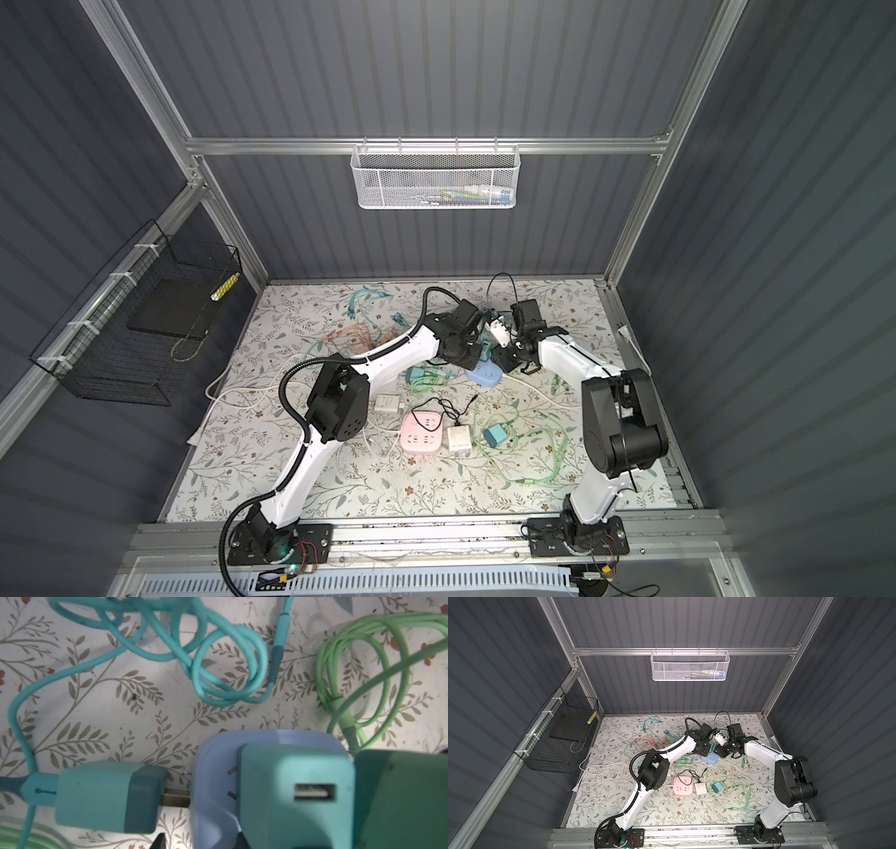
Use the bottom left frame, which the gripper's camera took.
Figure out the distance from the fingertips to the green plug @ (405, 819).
8.1 cm
